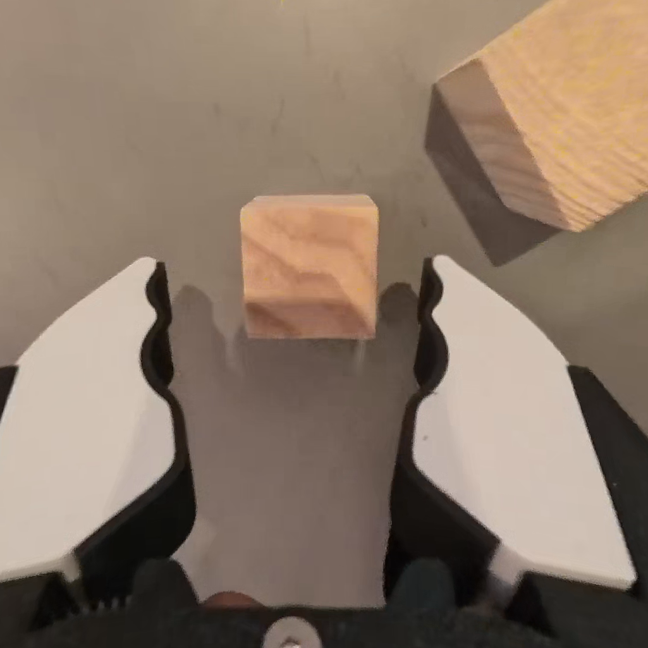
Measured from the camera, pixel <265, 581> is 23.4 centimetres away.
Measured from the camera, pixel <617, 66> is 11.7 centimetres away.
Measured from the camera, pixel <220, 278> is 18.6 centimetres away.
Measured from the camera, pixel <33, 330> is 19.2 centimetres away.
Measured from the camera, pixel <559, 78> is 11.8 centimetres away.
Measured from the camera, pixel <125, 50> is 16.0 centimetres away.
